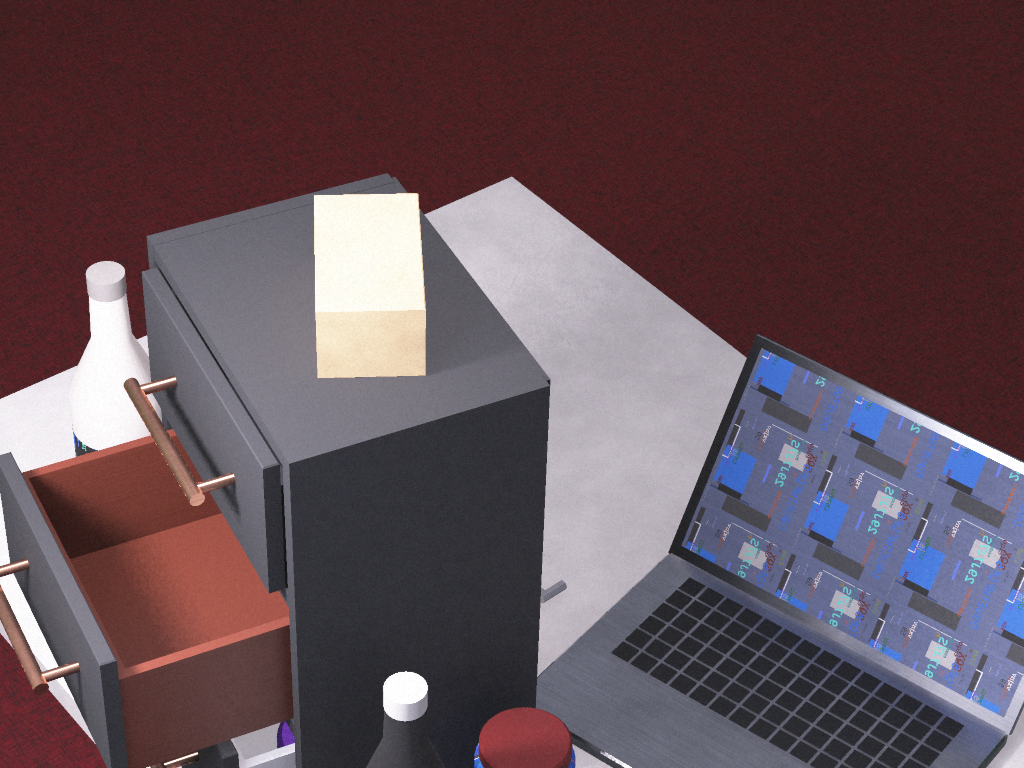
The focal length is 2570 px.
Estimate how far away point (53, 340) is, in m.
3.47
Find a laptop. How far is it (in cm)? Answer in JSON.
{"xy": [816, 595], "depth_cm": 210.3}
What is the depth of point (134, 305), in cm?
352.7
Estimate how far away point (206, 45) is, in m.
4.03
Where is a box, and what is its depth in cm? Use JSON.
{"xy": [369, 286], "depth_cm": 170.6}
